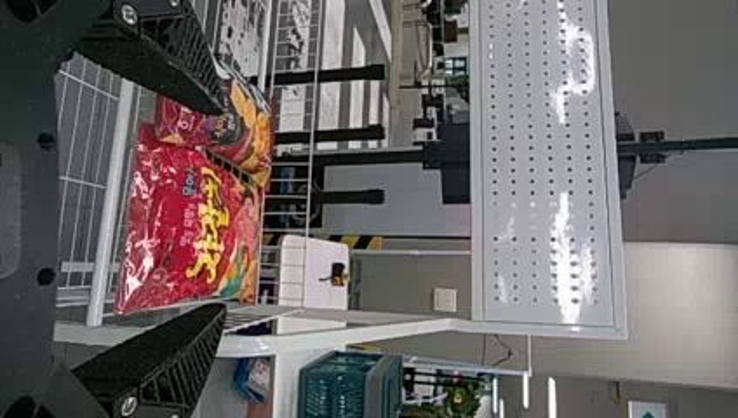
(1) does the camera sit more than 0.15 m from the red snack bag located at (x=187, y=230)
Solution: yes
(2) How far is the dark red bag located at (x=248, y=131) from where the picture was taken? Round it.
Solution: 0.5 m
